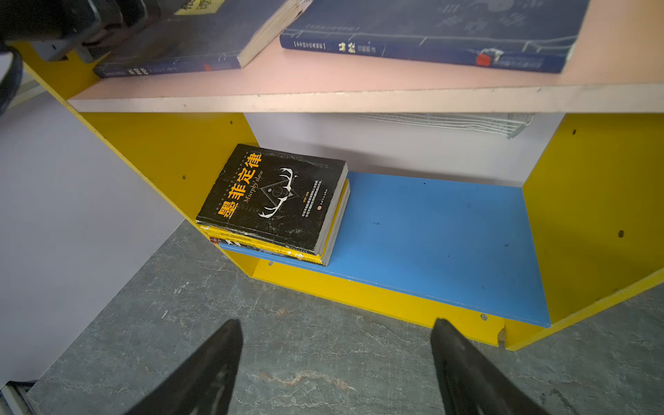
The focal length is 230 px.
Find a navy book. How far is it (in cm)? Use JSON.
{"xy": [522, 35], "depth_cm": 10.8}
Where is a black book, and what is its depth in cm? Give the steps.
Location: (273, 197)
Edge pixels: (260, 240), (283, 151)
Apparent size = sqrt((283 - 260)^2 + (240 - 151)^2) = 92 px
True size ≈ 15.1 cm
Distance from the camera = focal length * true size / apparent size = 230 * 15.1 / 92 = 37.8 cm
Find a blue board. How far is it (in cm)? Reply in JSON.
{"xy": [434, 239], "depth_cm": 35.4}
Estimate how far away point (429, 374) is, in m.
0.373
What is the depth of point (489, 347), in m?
0.378
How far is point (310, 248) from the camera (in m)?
0.303
